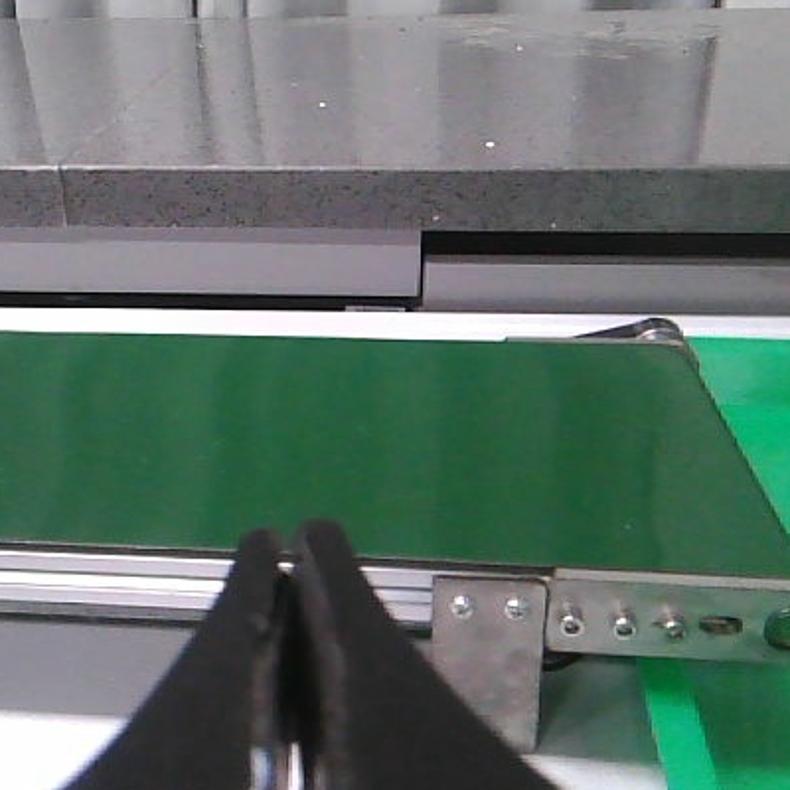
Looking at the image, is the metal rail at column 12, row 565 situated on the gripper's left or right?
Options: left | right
left
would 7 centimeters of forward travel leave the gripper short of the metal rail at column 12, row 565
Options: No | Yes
Yes
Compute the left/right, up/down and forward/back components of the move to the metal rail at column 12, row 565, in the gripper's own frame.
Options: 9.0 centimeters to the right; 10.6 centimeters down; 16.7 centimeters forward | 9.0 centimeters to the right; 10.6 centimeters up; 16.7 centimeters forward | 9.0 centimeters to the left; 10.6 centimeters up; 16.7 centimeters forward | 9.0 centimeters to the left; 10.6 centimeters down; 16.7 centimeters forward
9.0 centimeters to the left; 10.6 centimeters down; 16.7 centimeters forward
